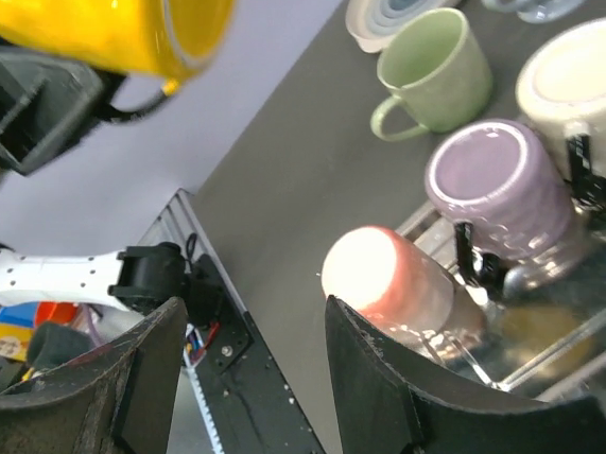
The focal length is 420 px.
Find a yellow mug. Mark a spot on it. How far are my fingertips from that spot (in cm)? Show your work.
Where the fingertips would meet: pixel (255, 307), depth: about 14.9 cm
Yellow mug: pixel (163, 34), depth: about 15.0 cm
Forward = object depth - fingertip depth = 15.0 - 14.9 = 0.1 cm
Right of the fingertips: about -3.3 cm
Down from the fingertips: about -9.9 cm
Total distance = sqrt(forward^2 + right^2 + down^2) = sqrt(0.1^2 + (-3.3)^2 + (-9.9)^2) = 10.4 cm
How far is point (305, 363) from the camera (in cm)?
45.7
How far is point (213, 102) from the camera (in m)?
0.730
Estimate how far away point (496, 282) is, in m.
0.349
